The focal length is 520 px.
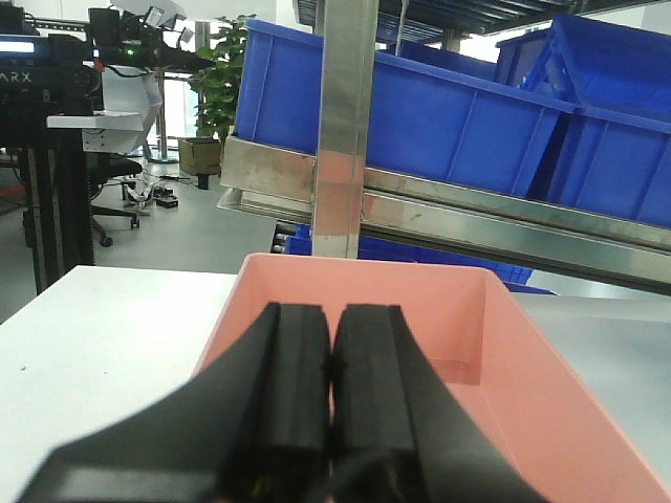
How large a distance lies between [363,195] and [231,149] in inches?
7.68

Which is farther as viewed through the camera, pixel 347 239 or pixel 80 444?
pixel 347 239

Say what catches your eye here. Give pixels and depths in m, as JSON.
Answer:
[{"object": "pink tub", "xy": [502, 355], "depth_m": 0.462}]

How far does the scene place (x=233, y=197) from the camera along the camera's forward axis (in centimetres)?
74.7

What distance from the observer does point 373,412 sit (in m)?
0.078

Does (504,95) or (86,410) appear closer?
(86,410)

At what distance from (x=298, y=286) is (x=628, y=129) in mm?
547

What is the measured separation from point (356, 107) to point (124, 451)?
623mm

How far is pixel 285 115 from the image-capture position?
729 millimetres

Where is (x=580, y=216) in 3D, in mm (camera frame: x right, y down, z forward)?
(371, -16, 759)

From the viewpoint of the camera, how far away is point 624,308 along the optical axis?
73.2 cm

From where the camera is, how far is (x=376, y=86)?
726 mm

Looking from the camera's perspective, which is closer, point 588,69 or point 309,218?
point 309,218

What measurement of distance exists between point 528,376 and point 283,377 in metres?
0.376

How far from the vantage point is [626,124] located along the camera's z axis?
0.737m

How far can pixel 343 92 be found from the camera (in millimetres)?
640

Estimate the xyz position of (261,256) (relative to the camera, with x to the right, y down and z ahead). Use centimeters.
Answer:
(-6.1, 2.8, 50.0)

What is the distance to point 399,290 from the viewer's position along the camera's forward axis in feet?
1.670
